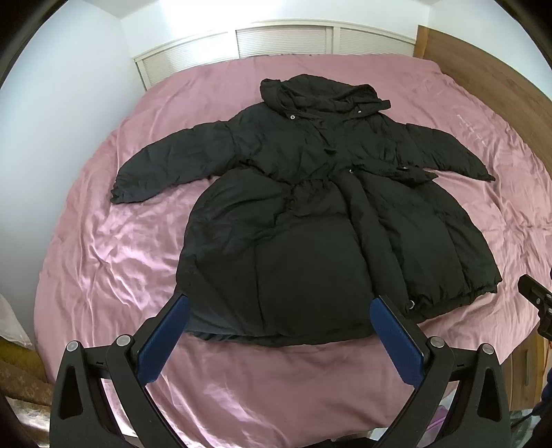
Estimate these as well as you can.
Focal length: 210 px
* **pixel (236, 254)/the pink bed at (114, 248) farther from lens:** pink bed at (114, 248)
* **pixel (192, 212)/pixel (289, 185) farther from lens:** pixel (289, 185)
* **pixel (456, 217)/pixel (428, 141) farther from lens:** pixel (428, 141)
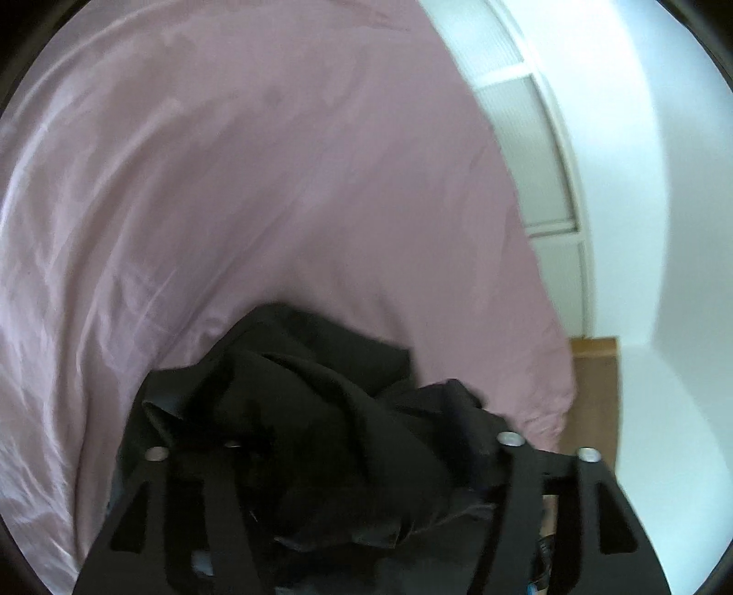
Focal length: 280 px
* **pixel (192, 273)/pixel (314, 222) farther from lens:** pixel (314, 222)
* **pixel (594, 300)/the pink bed sheet at (229, 183) farther from lens:** pixel (594, 300)
* **pixel (140, 343)/pixel (242, 200) farther from lens:** pixel (242, 200)
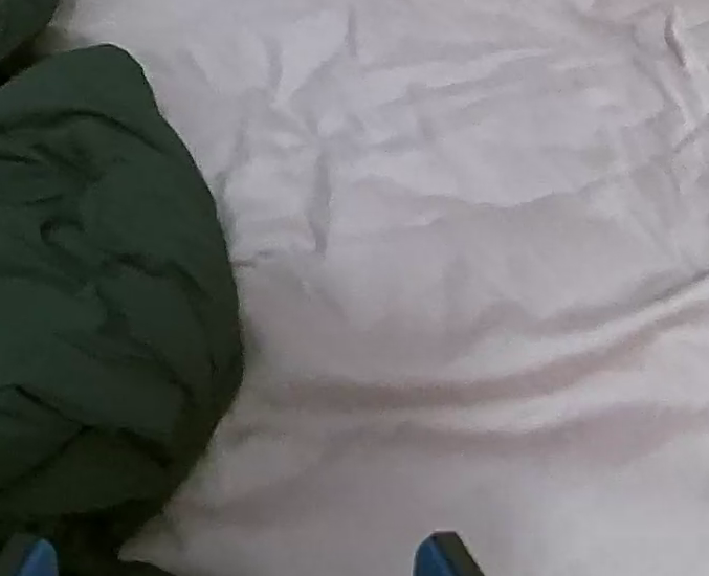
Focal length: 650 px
* **the pink bedsheet at (613, 253)/pixel (359, 484) farther from lens:** pink bedsheet at (613, 253)
* **pixel (582, 32)/pixel (162, 561) farther from lens:** pixel (582, 32)
* **pixel (142, 113)/pixel (202, 132) farther from lens:** pixel (202, 132)
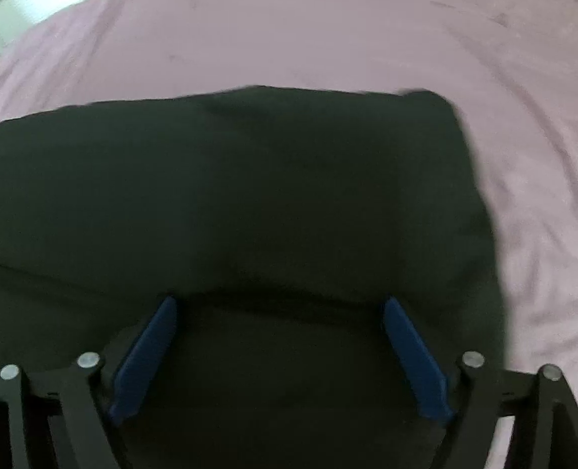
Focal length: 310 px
* **pixel (231, 290)/the wrinkled pink sheet at (537, 176) farther from lens:** wrinkled pink sheet at (537, 176)
* **pixel (356, 296)/pixel (101, 8) farther from lens:** pixel (101, 8)
* **pixel (523, 250)/pixel (203, 363) farther from lens:** pixel (523, 250)
